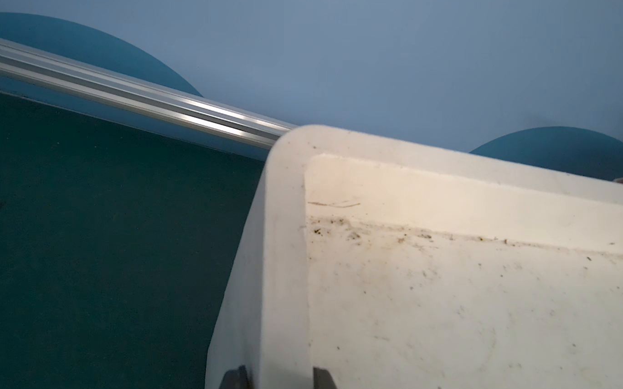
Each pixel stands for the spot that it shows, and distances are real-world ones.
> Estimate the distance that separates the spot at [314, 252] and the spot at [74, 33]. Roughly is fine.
Approximately 43 cm.
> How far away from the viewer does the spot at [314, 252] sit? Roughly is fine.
Estimated at 14 cm.
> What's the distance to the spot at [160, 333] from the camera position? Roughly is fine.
30 cm or so.
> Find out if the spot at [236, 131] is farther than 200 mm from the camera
Yes
